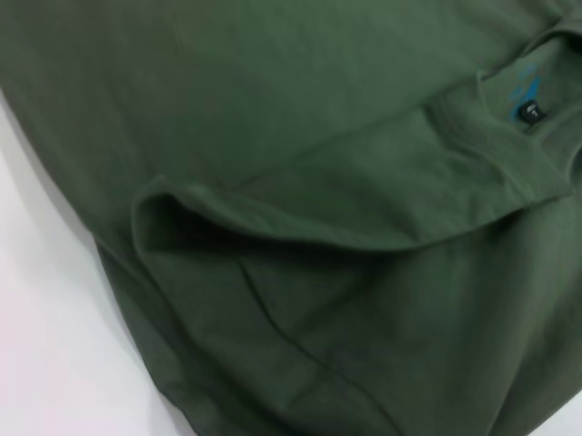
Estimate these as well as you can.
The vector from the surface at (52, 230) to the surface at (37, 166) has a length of thirty millimetres.
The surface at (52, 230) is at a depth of two hundred fifteen millimetres.
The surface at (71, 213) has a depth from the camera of two hundred twenty-two millimetres.
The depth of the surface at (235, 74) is two hundred seventy-six millimetres.
